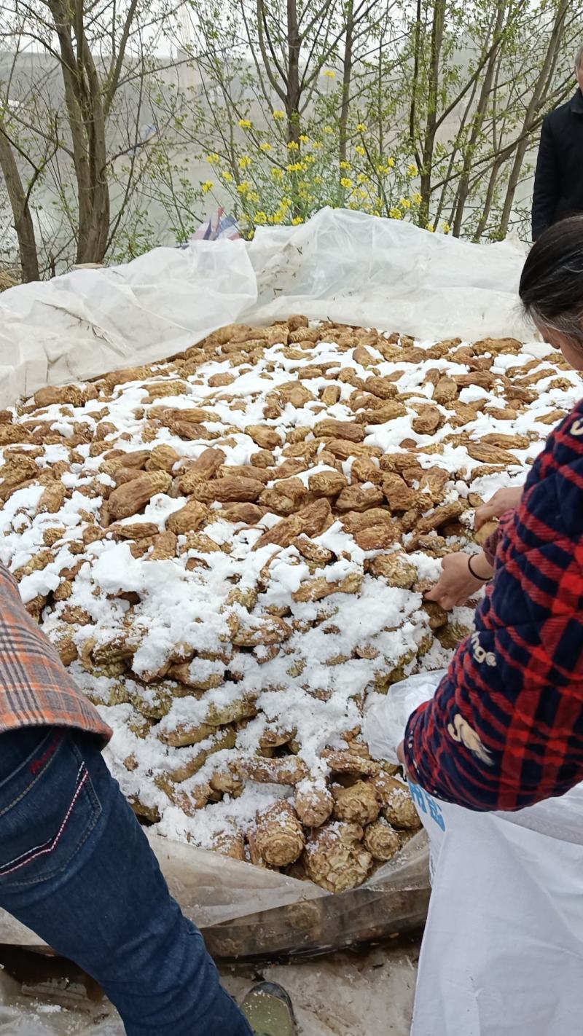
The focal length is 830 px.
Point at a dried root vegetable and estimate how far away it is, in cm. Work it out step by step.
Location: (337, 857)
Edge pixels: (334, 822), (341, 891)
Apparent size = sqrt((341 - 334)^2 + (891 - 822)^2) = 69 px
True size ≈ 7.5 cm
Distance = focal length * true size / apparent size = 830 * 7.5 / 69 = 90.2 cm
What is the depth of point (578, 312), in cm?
76.2
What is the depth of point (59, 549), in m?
1.070
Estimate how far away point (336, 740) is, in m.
0.983
